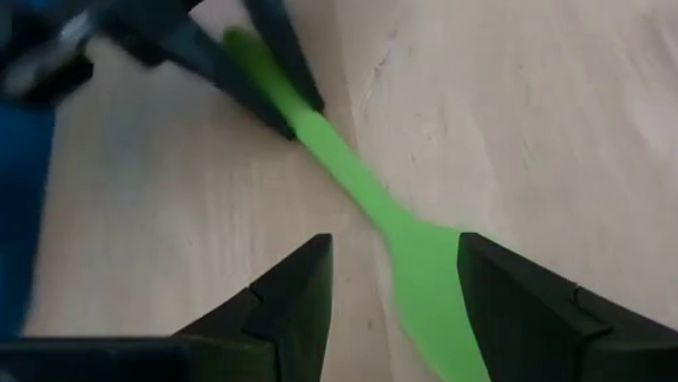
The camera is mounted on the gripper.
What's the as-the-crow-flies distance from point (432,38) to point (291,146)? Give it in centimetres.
About 7.4 cm apart.
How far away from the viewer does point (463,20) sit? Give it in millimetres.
That's 175 mm.
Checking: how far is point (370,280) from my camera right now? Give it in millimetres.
I'd estimate 145 mm.
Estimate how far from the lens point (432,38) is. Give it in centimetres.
Looks like 17.6 cm.
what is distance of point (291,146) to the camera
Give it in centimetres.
The depth is 17.9 cm.
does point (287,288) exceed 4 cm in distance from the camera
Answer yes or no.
Yes.
